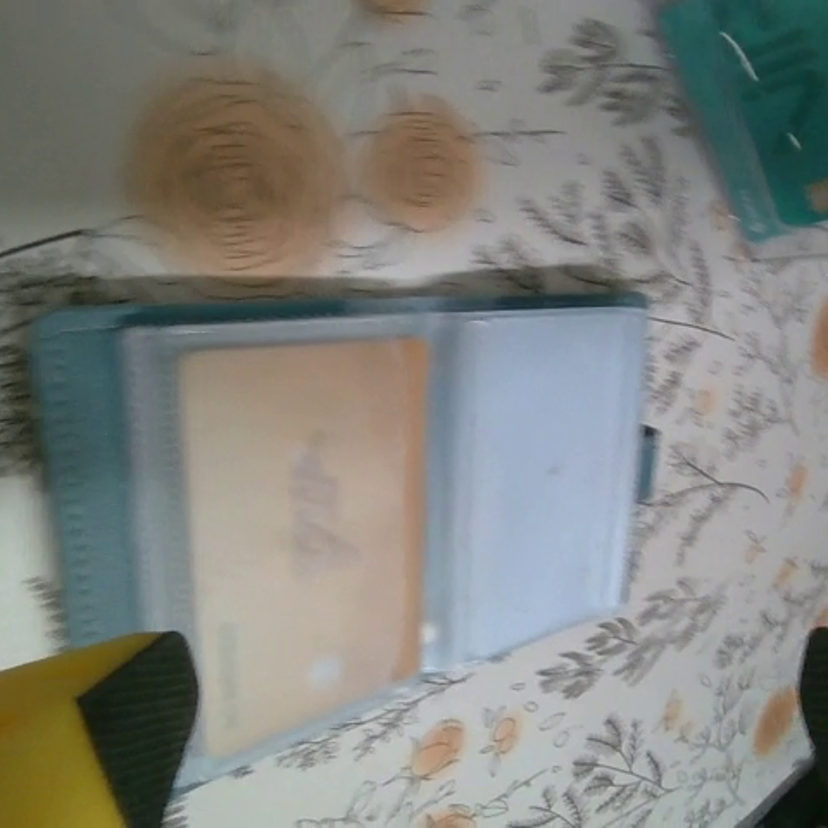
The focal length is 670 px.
> What distance separates the teal card from the camera? [centimetres] Digits only.
19
> What lateral offset do the fingertips have to make up to be aligned with the teal card? [centimetres] Digits only. Count right as positive.
9
